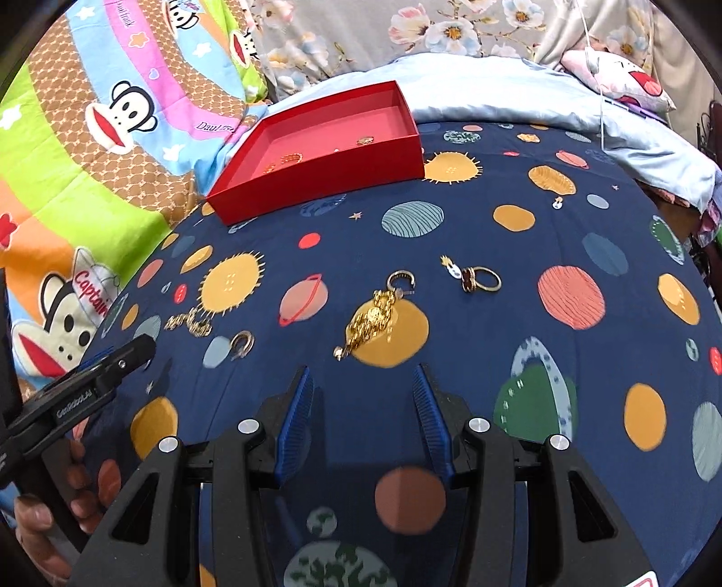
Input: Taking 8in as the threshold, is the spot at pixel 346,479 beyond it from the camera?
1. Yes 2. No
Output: 2
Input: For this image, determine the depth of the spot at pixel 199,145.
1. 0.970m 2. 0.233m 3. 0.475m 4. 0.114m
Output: 3
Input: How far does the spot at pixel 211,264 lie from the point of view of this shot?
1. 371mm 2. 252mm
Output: 2
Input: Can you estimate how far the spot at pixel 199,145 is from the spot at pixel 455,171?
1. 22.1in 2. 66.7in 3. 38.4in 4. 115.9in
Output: 1
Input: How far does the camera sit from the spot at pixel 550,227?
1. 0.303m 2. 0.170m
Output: 2
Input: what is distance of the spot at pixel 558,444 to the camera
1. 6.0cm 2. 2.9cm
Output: 1
